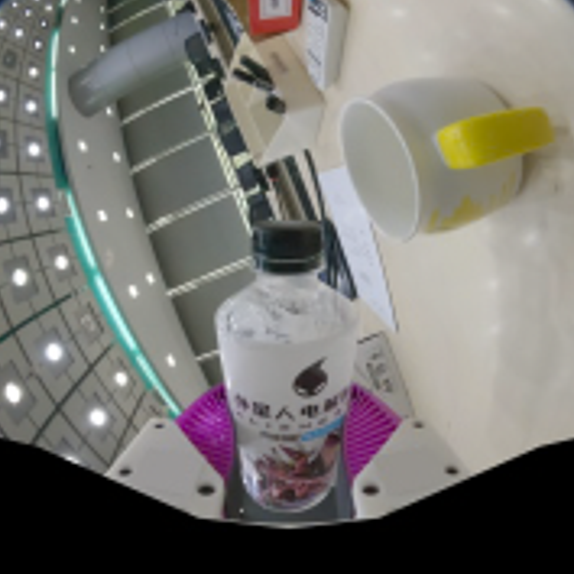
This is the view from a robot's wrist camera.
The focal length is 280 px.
> For this photo, is the surface at (154, 212) or the white mug at (445, 163) closer to the camera? Format: JSON
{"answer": "white mug at (445, 163)"}
> For this photo, is the surface at (196, 157) or the carton at (325, 34) closer to the camera? Format: JSON
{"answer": "carton at (325, 34)"}
> For this photo, is the surface at (426, 115) or the surface at (95, 371) closer to the camera? Format: JSON
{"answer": "surface at (426, 115)"}
> For this photo, is the surface at (416, 332) or the surface at (494, 400) closer to the camera? Format: JSON
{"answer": "surface at (494, 400)"}
> camera to the surface at (436, 199) distance pls
Report lengths in cm. Roughly is fine. Format: JSON
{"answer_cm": 10}
> Give me the direct distance from the carton at (325, 34) to the white mug at (445, 163). Report lengths in cm. Roughly is fine. Format: JSON
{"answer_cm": 22}
